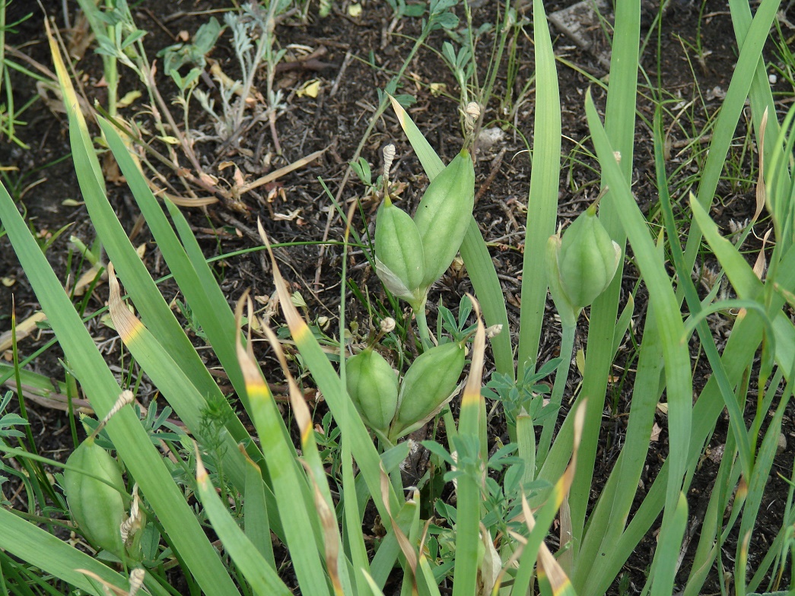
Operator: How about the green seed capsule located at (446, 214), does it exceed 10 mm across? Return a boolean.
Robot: True
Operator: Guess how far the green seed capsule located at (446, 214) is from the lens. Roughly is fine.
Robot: Roughly 391 mm from the viewpoint.
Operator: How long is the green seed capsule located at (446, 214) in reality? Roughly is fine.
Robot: close to 52 mm
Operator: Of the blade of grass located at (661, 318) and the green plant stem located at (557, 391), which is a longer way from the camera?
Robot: That would be the green plant stem.
